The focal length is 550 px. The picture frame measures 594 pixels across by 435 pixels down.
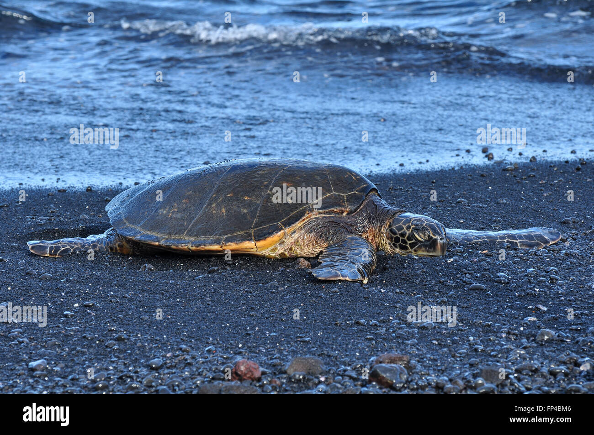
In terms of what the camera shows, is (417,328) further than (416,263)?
No

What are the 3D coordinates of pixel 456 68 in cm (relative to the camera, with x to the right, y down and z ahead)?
(325, -304, 1120)

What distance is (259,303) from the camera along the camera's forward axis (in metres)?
3.63

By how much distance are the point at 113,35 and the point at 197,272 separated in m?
12.0

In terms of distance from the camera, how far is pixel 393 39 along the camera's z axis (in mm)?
12750

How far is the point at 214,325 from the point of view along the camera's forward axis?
10.9 ft

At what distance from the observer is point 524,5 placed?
49.3 feet

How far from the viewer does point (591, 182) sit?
6105 mm

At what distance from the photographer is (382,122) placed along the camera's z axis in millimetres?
8391

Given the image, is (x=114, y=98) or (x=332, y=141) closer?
(x=332, y=141)

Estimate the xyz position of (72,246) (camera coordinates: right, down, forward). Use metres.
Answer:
(-1.88, 0.24, 4.61)

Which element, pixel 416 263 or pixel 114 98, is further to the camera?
pixel 114 98

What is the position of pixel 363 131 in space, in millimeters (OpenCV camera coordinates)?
(968, -1251, 8023)

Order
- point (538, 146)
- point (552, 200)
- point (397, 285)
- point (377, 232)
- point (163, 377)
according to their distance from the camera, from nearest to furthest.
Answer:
point (163, 377), point (397, 285), point (377, 232), point (552, 200), point (538, 146)

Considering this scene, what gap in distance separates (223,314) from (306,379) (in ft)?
2.93

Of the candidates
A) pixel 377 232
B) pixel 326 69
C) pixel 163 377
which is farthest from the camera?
pixel 326 69

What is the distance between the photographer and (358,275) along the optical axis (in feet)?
12.6

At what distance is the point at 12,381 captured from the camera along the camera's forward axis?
2752 mm

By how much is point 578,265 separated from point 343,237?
5.86ft

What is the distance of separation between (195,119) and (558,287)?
620 cm

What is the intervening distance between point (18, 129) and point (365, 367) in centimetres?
711

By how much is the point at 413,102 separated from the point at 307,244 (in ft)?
18.7

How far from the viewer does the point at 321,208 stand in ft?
14.8
